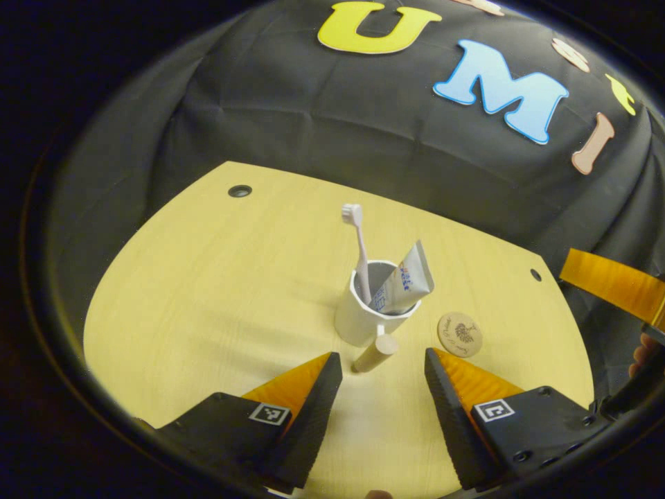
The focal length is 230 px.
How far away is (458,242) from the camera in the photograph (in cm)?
51.3

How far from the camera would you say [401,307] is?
7.33 inches

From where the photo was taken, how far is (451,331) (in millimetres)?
304

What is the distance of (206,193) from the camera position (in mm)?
465

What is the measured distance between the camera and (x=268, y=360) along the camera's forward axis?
23.3cm

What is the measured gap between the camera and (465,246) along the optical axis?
0.508m

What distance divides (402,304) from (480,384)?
0.110 meters

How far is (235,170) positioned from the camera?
1.888 ft

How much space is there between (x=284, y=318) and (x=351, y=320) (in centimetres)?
10.1

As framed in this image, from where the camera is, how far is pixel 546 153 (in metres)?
0.349

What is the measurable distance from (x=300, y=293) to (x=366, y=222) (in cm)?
25.6

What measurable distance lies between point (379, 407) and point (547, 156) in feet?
2.595

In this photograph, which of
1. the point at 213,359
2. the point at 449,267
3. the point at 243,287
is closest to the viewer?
the point at 213,359

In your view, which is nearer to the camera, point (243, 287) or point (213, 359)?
point (213, 359)

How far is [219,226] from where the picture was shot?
1.284ft

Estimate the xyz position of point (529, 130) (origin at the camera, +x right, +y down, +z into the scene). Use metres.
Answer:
(0.525, -0.403, 0.347)

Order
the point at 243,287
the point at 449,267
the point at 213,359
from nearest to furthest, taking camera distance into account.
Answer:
the point at 213,359 < the point at 243,287 < the point at 449,267

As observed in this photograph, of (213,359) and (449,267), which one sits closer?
(213,359)

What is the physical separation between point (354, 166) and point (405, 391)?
2.004 feet

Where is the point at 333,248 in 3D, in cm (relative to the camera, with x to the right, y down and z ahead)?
(0.2, -0.2, 40.9)

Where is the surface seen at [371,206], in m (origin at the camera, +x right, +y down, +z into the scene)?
(0.098, -0.128, 0.558)

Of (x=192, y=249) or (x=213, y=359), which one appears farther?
(x=192, y=249)

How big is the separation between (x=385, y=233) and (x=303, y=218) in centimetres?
18.1
